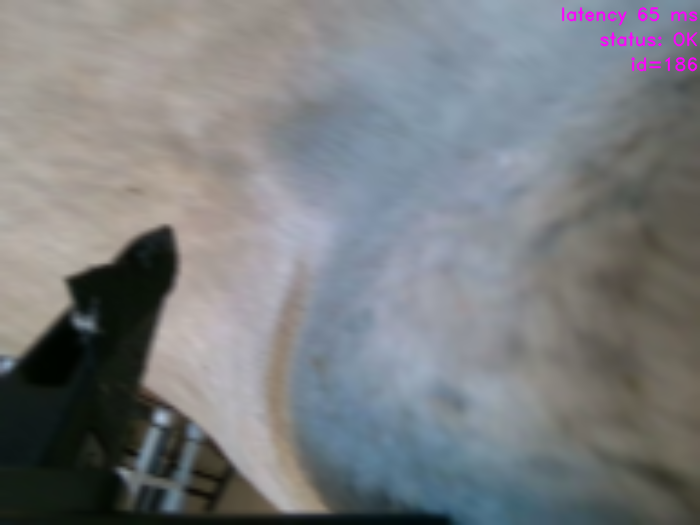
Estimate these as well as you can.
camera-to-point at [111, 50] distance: 12.1 centimetres
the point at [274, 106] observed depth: 12.5 centimetres
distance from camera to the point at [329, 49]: 10.6 centimetres
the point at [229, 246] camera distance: 20.1 centimetres
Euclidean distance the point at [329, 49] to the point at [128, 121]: 7.6 centimetres
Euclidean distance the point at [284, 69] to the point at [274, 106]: 1.3 centimetres
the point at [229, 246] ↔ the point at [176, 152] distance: 5.6 centimetres
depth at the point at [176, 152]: 15.3 centimetres
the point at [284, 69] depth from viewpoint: 11.4 centimetres
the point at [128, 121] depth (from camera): 14.5 centimetres
